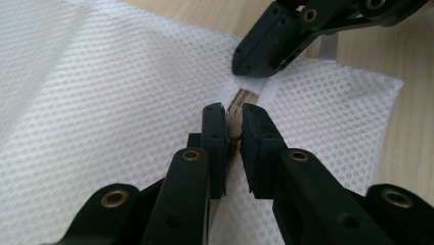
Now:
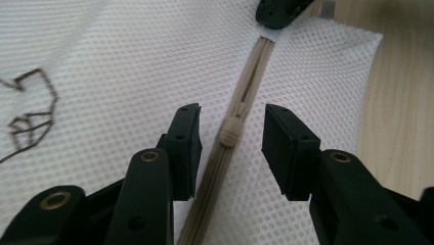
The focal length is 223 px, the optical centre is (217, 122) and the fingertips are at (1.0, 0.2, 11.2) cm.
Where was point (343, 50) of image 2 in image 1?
[349, 100]
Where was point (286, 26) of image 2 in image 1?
[273, 74]
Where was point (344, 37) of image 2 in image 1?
[350, 83]
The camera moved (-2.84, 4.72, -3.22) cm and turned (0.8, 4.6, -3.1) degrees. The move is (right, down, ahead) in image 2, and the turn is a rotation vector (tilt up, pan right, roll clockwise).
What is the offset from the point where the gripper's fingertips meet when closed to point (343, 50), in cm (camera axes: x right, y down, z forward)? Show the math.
Same point in image 1: (349, 100)
Lens distortion: small
Corrected for the turn = (349, 100) rotated by (-0.8, -4.6, 3.1) degrees = (327, 110)
Parallax in y = 110 - 50 = 60 px
Pixels from centre = 110 - 122 = -12 px
Depth = (focal length * move down - pixels from centre * move ahead) / parallax = (223 * 4.72 - (-12) * (-3.22)) / 60 = (1052.56 - 38.64) / 60 = 1013.92 / 60 = 16.9 cm
Right of the camera = (x - centre x) * depth / focal length = (343 - 217) * 16.9 / 223 = 9.5 cm
Down from the camera = (y - centre y) * depth / focal length = (50 - 122) * 16.9 / 223 = -5.5 cm
From the fingertips = (right, down, depth) - fingertips = (9.5, -5.5, 16.9) - (1.0, 0.2, 11.2) = (8.5, -5.7, 5.7) cm
Would closing now pinch that exact spot? no
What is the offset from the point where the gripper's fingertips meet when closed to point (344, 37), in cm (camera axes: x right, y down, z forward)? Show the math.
Same point in image 1: (350, 83)
Lens distortion: small
Corrected for the turn = (350, 83) rotated by (-0.8, -4.6, 3.1) degrees = (328, 94)
Parallax in y = 94 - 37 = 57 px
Pixels from centre = 94 - 122 = -28 px
Depth = (focal length * move down - pixels from centre * move ahead) / parallax = (223 * 4.72 - (-28) * (-3.22)) / 57 = (1052.56 - 90.16) / 57 = 962.4 / 57 = 16.9 cm
Right of the camera ≈ 9.8 cm
Down from the camera ≈ -6.5 cm
From the fingertips = (right, down, depth) - fingertips = (9.8, -6.5, 16.9) - (1.0, 0.2, 11.2) = (8.8, -6.7, 5.7) cm
Would closing now pinch that exact spot? no
